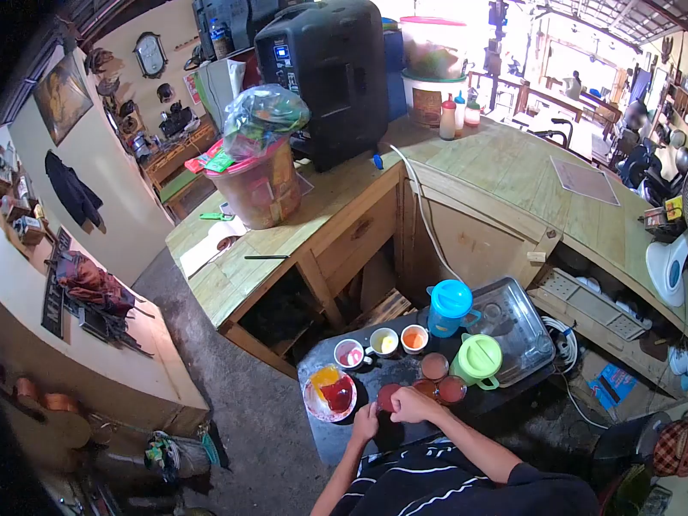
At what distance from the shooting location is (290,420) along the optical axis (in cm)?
126.3

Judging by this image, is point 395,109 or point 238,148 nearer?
point 238,148

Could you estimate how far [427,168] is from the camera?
804 mm

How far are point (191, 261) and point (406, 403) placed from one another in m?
0.702

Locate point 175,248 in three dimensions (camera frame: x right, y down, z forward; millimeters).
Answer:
(-581, -34, 774)

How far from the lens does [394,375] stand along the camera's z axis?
0.725 metres

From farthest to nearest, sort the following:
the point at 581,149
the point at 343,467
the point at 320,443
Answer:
the point at 581,149, the point at 320,443, the point at 343,467

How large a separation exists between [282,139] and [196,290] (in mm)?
463

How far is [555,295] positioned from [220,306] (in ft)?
3.608

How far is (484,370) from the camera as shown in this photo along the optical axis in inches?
19.97

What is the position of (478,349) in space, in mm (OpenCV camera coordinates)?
(304, 214, 528)

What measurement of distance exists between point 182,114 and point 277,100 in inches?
117.70

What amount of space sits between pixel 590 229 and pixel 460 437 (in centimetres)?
70.3

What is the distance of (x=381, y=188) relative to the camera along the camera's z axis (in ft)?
2.687

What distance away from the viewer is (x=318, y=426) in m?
0.656

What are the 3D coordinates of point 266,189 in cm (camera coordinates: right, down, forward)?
(-20.5, -17.4, 65.3)

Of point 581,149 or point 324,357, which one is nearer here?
point 324,357

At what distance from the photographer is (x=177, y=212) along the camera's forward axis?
2.317 meters

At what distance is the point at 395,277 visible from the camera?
4.276 feet

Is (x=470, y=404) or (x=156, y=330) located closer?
(x=470, y=404)

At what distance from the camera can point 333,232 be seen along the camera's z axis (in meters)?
0.764

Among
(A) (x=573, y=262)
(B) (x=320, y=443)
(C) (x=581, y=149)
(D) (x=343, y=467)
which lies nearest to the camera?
(D) (x=343, y=467)

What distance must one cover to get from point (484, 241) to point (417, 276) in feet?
1.421
